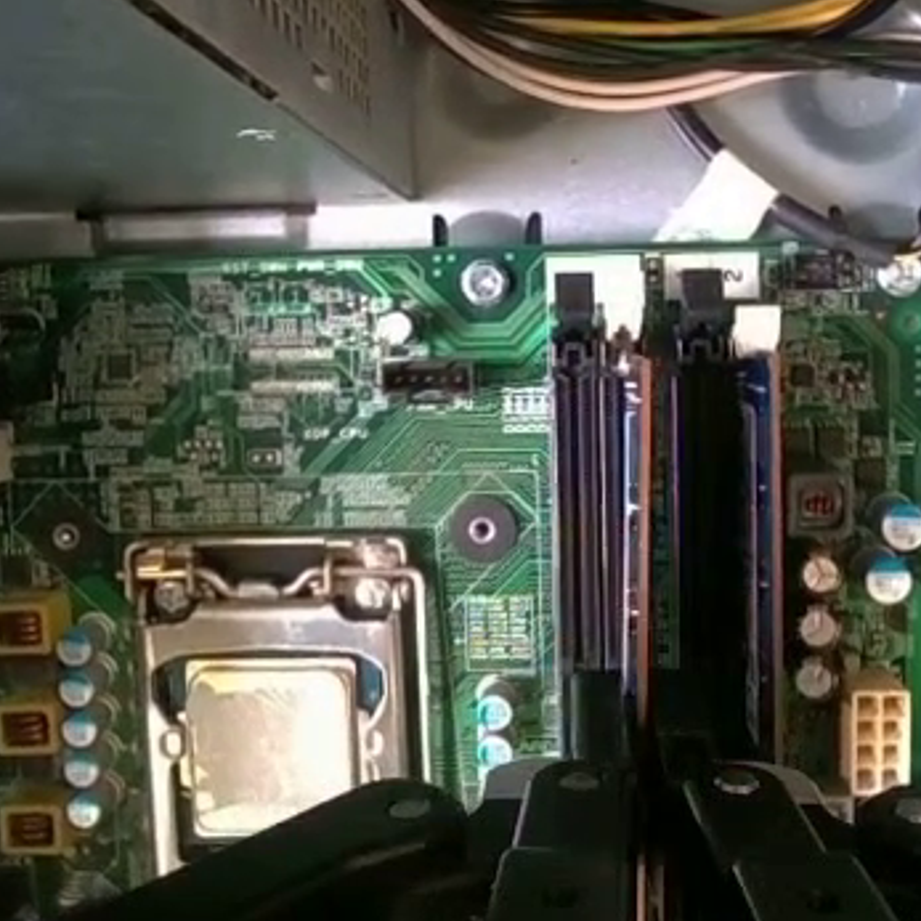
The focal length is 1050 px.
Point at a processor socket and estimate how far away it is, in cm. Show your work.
Location: (282, 675)
Opposite edges: (147, 708), (424, 677)
Size in pixels = sqrt((424 - 147)**2 + (708 - 677)**2) = 279 px
Real size ~ 4.9 cm
Depth = focal length * real size / size in pixels = 1050 * 4.9 / 279 = 18.4 cm
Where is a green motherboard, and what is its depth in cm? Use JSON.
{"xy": [107, 561], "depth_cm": 18.8}
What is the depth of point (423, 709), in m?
0.186
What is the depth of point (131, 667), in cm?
18.7
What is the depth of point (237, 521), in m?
0.187
